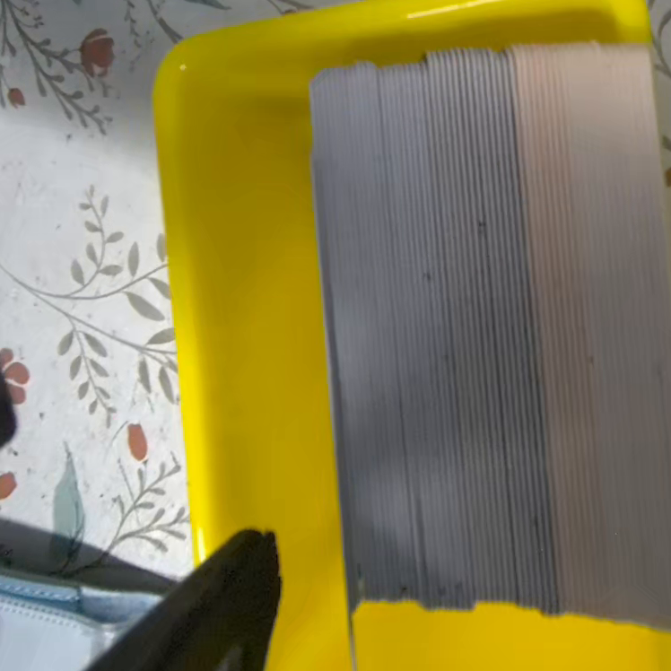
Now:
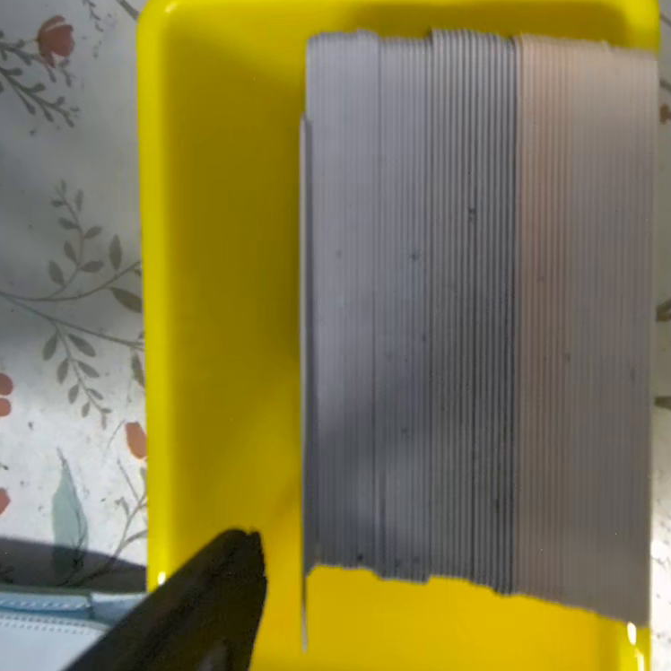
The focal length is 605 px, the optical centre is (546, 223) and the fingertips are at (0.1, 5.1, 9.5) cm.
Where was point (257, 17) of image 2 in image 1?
[270, 61]
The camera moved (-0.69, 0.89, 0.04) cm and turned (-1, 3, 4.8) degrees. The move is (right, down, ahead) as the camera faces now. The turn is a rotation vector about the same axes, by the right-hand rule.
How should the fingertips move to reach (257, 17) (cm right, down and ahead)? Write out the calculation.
Match in image 1: (270, 61)
Lens distortion: small
Without the rotation = (270, 61) rotated by (1, -3, -4.8) degrees = (216, 71)
Shift in y = 71 - 17 = 54 px
Pixels from centre = 71 - 223 = -152 px
Depth = (focal length * move down - pixels from centre * move ahead) / shift = (605 * 0.89 - (-152) * 0.04) / 54 = (538.45 - (-6.08)) / 54 = 544.53 / 54 = 10.1 cm
Right of the camera ≈ -4.8 cm
Down from the camera ≈ -3.2 cm
From the fingertips = (right, down, depth) - fingertips = (-4.8, -3.2, 10.1) - (0.1, 5.1, 9.5) = (-4.9, -8.3, 0.6) cm
Is that point where the fingertips would close? no
